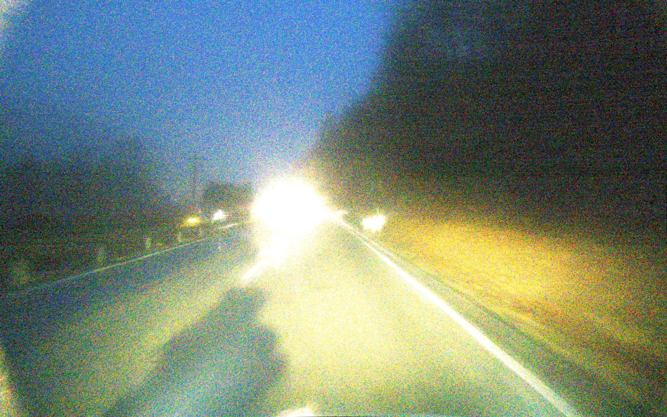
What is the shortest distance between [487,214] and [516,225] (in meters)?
3.26

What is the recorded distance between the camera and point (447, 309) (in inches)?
341

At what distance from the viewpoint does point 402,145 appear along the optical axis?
45779 mm

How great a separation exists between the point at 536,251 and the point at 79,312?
8123 mm

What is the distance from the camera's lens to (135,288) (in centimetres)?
1032

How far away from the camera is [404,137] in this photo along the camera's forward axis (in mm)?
40557

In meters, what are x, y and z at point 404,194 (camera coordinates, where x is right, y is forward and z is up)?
(5.03, 43.20, 0.78)

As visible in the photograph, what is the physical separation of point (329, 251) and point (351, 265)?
4381mm

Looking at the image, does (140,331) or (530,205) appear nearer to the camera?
(140,331)

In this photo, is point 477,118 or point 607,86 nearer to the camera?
point 607,86

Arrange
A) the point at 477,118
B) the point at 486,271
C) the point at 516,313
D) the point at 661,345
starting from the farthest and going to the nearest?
the point at 477,118
the point at 486,271
the point at 516,313
the point at 661,345

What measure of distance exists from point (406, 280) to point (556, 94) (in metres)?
10.8

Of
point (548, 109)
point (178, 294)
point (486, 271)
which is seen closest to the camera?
point (178, 294)

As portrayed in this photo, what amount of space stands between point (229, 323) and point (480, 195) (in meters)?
15.8

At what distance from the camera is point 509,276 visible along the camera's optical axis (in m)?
10.4

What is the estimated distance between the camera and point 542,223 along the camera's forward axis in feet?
40.9

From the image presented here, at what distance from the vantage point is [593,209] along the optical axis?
1113cm

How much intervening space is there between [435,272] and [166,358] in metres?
7.48

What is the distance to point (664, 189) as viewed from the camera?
970cm

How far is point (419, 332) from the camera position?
22.8ft

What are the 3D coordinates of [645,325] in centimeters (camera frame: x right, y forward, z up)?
(327, 596, -122)

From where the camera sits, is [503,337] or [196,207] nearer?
[503,337]

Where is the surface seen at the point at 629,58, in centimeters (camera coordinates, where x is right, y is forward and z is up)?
(667, 1287, 319)
